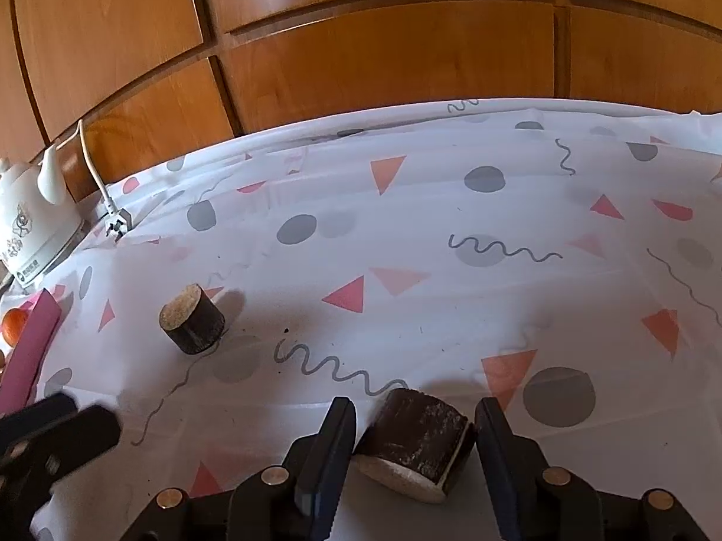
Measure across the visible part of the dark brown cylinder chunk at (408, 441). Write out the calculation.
Real span: about 3.0 cm
Opposite edges: (371, 422), (459, 467)
Span in pixels = sqrt((459 - 371)^2 + (467 - 422)^2) = 99 px
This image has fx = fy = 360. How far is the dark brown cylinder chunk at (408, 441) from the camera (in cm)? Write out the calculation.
Depth = focal length * real span / span in pixels = 360 * 3.0 / 99 = 10.9 cm
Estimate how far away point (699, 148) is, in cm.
27.8
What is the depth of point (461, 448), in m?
0.103
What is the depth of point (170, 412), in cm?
14.6
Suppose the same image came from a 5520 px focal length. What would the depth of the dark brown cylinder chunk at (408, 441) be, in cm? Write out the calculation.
Depth = focal length * real span / span in pixels = 5520 * 3.0 / 99 = 167.3 cm
